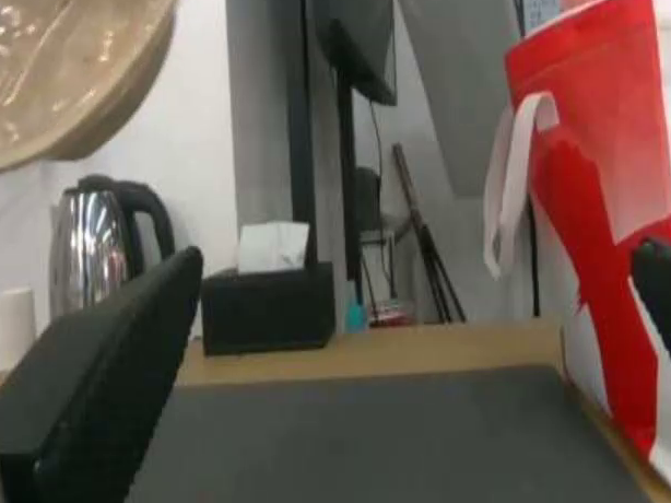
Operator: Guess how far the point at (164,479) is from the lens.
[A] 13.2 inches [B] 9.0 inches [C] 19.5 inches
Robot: C
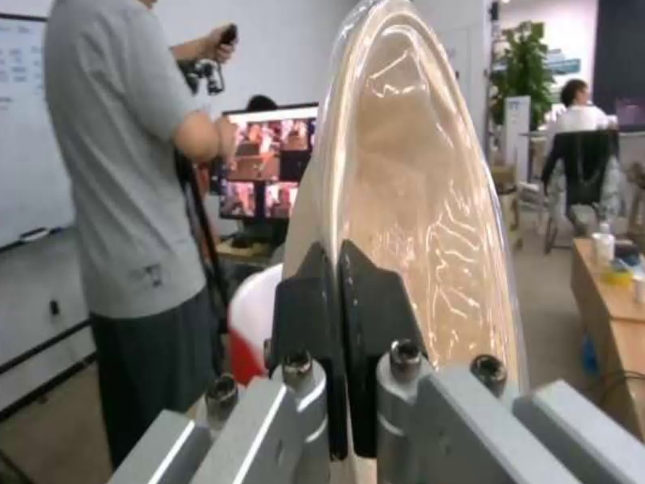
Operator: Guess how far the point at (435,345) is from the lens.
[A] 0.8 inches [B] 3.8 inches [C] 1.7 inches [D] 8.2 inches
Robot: D
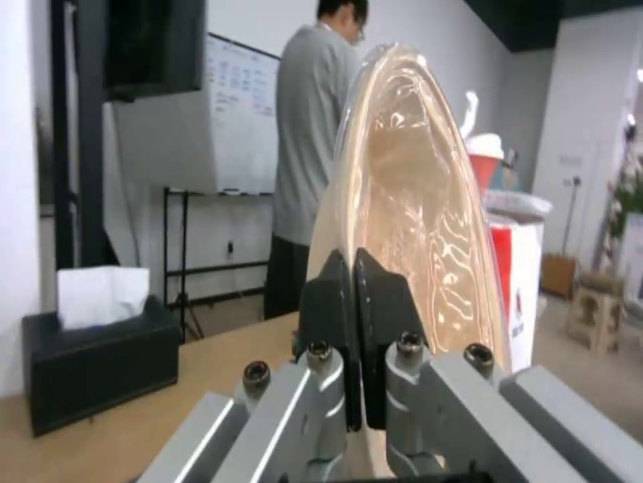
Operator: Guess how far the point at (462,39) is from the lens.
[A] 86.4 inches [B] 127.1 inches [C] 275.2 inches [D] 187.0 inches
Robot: D
